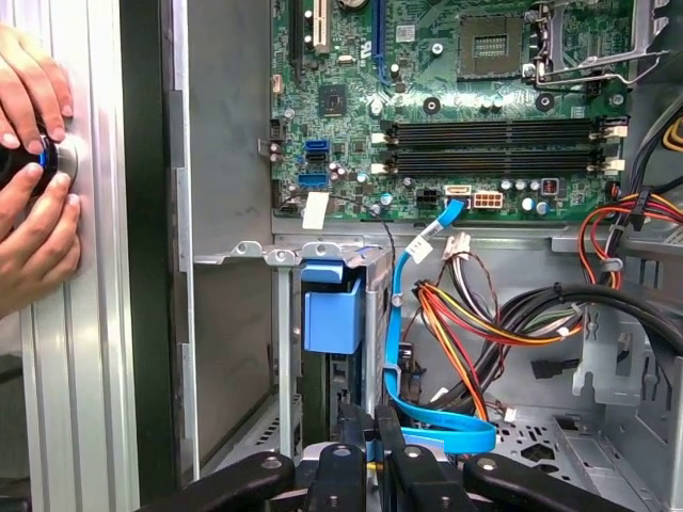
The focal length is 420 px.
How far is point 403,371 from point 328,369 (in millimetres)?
125

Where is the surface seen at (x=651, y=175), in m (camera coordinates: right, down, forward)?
(0.209, -0.058, 0.282)

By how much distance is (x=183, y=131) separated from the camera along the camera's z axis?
6.97 inches

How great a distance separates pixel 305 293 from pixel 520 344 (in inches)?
5.55

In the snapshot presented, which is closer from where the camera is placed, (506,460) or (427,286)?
(506,460)

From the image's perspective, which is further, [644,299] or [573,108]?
[573,108]

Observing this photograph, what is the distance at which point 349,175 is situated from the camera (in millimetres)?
314

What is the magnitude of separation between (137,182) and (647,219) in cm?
30.6

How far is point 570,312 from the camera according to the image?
0.916 ft

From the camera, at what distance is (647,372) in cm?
24.7

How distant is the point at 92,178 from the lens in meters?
0.383

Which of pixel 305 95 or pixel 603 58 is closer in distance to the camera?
pixel 603 58

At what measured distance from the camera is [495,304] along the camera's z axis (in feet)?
0.991

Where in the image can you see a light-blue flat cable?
(472, 438)

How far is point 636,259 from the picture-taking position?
0.264 metres

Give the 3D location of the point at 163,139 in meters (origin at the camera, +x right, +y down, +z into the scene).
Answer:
(-0.074, -0.051, 0.174)

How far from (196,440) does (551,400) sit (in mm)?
258

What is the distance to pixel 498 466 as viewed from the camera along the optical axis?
10.5 centimetres
